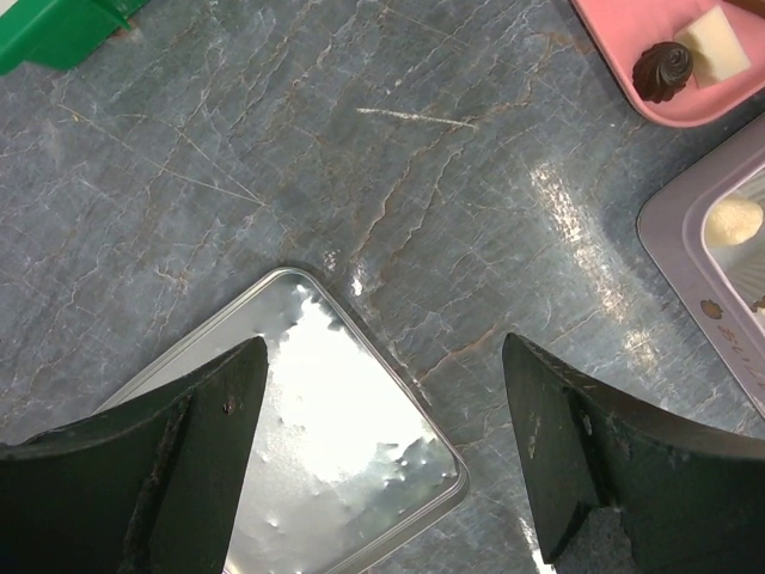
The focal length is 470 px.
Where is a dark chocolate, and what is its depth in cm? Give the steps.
Pixel: (662, 71)
Edges: (643, 52), (681, 90)
Size in the image = √((681 − 643)² + (90 − 52)²) = 54 px
True size ≈ 2.8 cm
Depth = focal length × true size / size in the image = 470 × 2.8 / 54 = 24.4 cm
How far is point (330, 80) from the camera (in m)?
0.258
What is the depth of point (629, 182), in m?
0.265
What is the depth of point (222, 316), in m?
0.282
